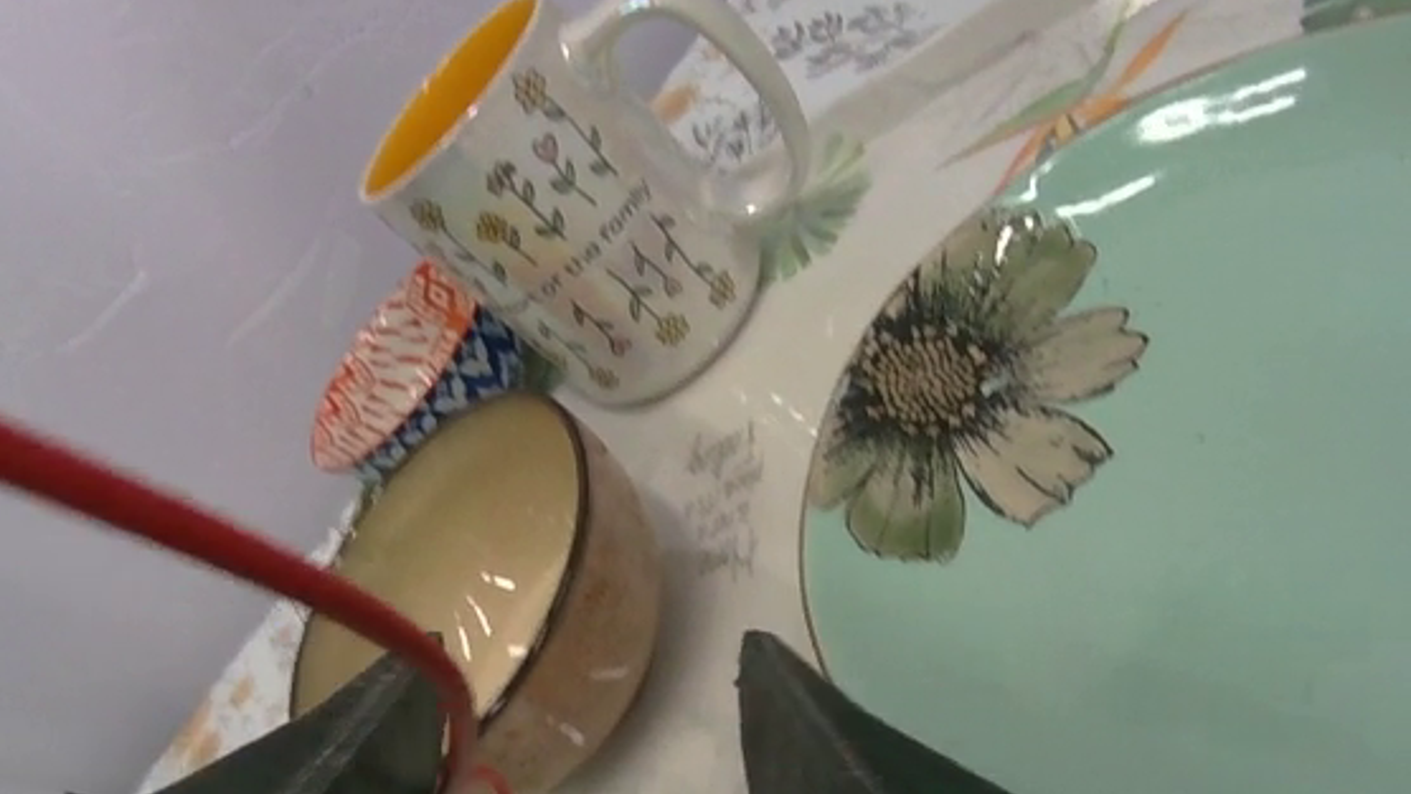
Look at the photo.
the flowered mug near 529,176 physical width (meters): 0.132
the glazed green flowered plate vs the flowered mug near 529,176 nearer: glazed green flowered plate
